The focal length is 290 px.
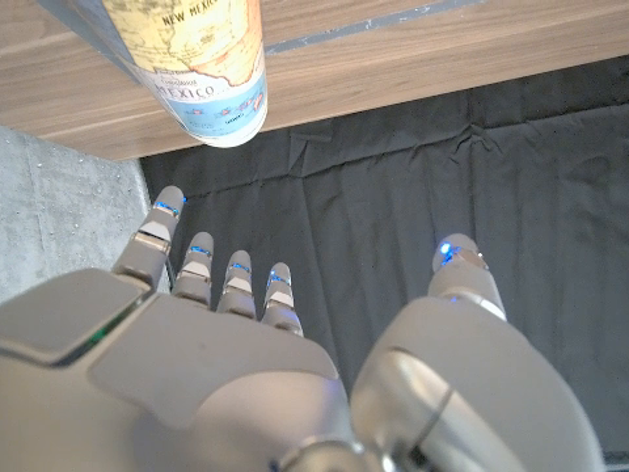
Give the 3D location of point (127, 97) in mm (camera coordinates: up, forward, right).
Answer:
(168, 371, -247)

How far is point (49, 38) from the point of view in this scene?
25.4cm

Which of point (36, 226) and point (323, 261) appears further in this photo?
point (323, 261)

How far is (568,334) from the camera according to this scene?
0.731 meters

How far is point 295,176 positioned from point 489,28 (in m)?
0.415

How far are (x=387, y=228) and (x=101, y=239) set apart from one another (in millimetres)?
604

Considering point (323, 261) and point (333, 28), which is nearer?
point (333, 28)

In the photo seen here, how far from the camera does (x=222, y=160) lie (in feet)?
2.223

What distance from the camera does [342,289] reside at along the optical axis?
73.1cm

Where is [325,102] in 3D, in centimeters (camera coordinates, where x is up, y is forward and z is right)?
(21.5, 51.5, 1.8)

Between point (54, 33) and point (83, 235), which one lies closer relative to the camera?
point (54, 33)

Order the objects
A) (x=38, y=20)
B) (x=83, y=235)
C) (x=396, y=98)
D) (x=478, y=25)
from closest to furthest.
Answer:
(x=38, y=20) < (x=478, y=25) < (x=83, y=235) < (x=396, y=98)

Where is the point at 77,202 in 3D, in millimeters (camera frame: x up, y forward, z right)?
(54, 481, -414)

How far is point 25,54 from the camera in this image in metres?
0.264

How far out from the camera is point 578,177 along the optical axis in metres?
0.699

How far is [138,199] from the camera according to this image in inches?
25.78

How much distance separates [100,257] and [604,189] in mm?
1069

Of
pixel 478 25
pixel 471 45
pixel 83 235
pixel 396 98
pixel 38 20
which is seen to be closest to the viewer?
pixel 38 20

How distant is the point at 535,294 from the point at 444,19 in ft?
2.129

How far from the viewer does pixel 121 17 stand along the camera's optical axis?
0.129m

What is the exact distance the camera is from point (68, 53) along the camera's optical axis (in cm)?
27.5

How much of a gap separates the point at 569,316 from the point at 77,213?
106.8 centimetres

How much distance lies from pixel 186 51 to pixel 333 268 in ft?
1.972
